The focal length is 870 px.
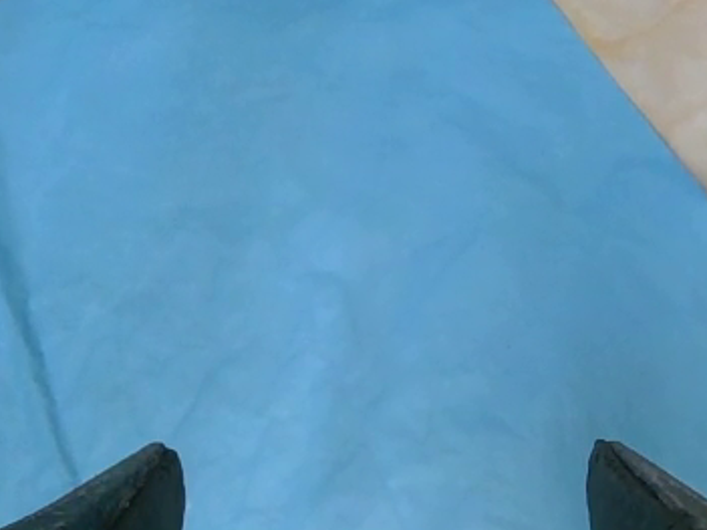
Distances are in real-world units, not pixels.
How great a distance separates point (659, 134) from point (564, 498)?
5.16 inches

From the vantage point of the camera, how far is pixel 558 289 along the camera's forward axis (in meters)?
0.30

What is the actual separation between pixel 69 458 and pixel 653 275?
0.809 ft

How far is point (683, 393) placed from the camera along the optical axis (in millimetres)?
271

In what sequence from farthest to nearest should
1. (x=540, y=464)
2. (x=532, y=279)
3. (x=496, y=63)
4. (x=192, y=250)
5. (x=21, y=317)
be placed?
(x=21, y=317) → (x=192, y=250) → (x=496, y=63) → (x=532, y=279) → (x=540, y=464)

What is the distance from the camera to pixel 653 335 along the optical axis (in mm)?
281

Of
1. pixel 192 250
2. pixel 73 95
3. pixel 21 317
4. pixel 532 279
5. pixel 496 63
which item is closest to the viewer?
pixel 532 279

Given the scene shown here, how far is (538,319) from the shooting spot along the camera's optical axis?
30.0 centimetres

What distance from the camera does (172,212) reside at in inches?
15.29

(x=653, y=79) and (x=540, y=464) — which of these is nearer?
(x=540, y=464)

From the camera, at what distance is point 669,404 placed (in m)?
0.27

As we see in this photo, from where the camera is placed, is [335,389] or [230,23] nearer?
[335,389]

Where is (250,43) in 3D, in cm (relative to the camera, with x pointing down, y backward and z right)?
(-9.8, -40.0, -4.5)

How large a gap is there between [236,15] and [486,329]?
197mm

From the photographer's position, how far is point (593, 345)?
0.947 feet

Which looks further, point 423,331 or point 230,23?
point 230,23

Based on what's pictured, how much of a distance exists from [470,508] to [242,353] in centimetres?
11.3

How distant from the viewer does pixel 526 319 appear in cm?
30.2

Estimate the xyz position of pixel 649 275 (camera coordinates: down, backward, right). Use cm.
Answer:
(0.3, -28.8, 10.0)

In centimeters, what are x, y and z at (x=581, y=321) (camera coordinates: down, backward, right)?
(1.9, -29.3, 7.8)

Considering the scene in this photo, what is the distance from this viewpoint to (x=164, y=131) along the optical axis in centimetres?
40.5

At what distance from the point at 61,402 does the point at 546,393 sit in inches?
8.32

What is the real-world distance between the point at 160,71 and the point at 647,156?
0.756 ft
